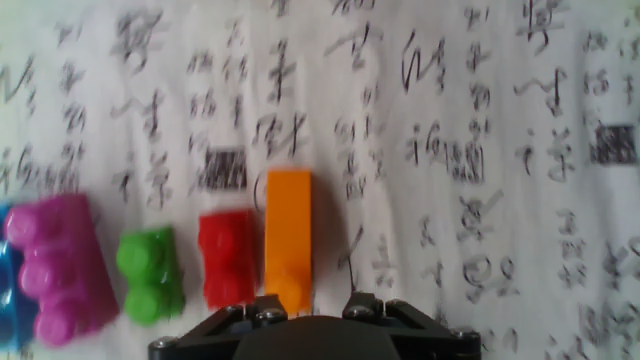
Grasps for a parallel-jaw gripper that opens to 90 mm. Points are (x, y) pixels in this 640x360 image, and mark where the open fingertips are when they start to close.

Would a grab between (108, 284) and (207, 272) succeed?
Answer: No

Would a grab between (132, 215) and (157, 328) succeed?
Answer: Yes

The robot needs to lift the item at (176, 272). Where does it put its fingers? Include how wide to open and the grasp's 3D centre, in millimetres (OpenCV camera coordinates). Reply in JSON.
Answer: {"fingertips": [[141, 215], [167, 330]], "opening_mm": 86, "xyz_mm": [-122, 71, 331]}

